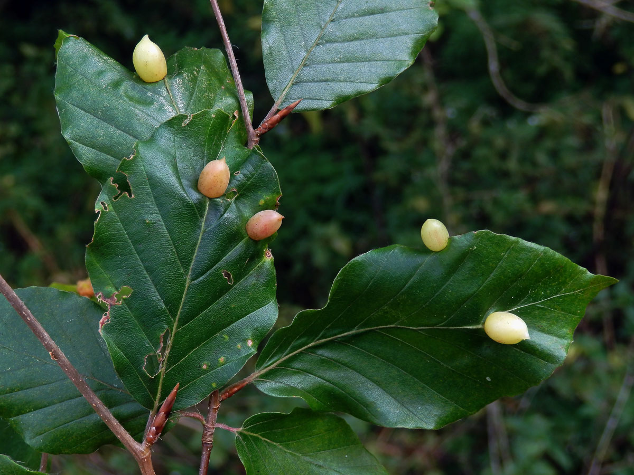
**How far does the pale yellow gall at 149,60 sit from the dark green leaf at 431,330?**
3.3 inches

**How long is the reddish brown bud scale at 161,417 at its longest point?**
0.5 inches

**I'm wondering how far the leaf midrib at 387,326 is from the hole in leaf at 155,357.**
1.9 inches

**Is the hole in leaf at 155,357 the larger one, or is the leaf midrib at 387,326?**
The leaf midrib

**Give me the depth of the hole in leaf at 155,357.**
6.6 inches

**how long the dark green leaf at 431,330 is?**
3.1 inches

